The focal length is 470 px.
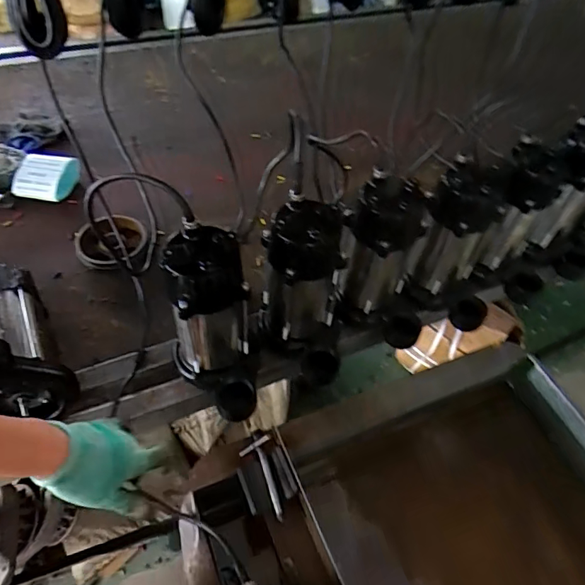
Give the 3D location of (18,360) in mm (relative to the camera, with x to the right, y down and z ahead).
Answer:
(-316, 79, 538)

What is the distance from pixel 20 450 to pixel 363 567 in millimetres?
476

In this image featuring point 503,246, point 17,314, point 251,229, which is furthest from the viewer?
point 251,229

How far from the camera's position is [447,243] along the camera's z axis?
0.708m

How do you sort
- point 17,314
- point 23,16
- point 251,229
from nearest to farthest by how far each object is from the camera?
point 23,16
point 17,314
point 251,229

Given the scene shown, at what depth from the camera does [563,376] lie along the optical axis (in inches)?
66.82

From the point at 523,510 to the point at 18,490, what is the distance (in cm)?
109.3

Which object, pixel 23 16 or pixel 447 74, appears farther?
pixel 447 74

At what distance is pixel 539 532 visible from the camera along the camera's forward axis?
66.9 centimetres

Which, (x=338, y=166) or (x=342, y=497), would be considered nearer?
(x=342, y=497)

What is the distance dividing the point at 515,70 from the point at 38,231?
1047 millimetres

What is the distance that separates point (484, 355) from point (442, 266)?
0.153m

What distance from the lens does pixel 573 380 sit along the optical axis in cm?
169.1

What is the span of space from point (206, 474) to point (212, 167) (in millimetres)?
633

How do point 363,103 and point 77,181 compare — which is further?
point 363,103

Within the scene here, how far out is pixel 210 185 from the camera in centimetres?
97.8

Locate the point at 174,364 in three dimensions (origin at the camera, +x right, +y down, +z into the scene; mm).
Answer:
(-175, 106, 691)

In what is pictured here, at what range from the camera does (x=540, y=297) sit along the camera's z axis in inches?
77.24

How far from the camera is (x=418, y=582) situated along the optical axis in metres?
0.648

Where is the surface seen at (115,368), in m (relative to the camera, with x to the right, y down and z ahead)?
(-0.262, 0.112, 0.687)

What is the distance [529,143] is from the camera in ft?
2.272

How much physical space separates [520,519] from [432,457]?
14.5 cm

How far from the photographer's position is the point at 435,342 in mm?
1425
